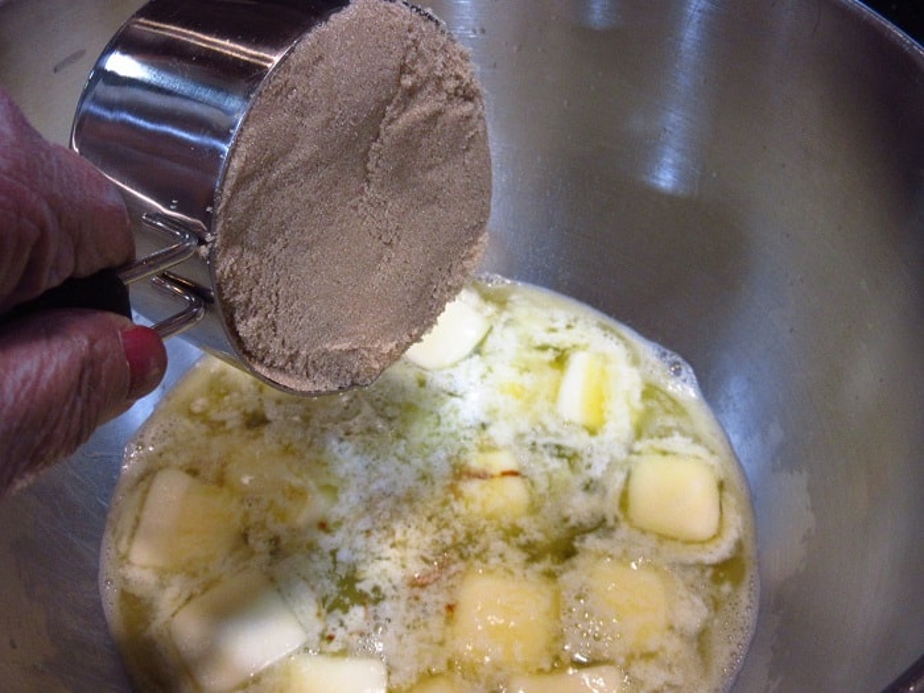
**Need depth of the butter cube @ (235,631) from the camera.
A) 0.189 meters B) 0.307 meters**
B) 0.307 meters

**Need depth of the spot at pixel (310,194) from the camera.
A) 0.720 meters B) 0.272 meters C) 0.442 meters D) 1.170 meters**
B) 0.272 meters

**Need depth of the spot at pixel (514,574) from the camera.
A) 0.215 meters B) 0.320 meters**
B) 0.320 meters

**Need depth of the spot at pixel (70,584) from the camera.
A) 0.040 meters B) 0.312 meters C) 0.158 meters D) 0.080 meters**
B) 0.312 meters

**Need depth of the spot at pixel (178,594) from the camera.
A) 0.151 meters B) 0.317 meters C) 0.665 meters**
B) 0.317 meters

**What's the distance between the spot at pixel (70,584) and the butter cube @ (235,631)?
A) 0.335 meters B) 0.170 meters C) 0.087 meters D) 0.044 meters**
D) 0.044 meters

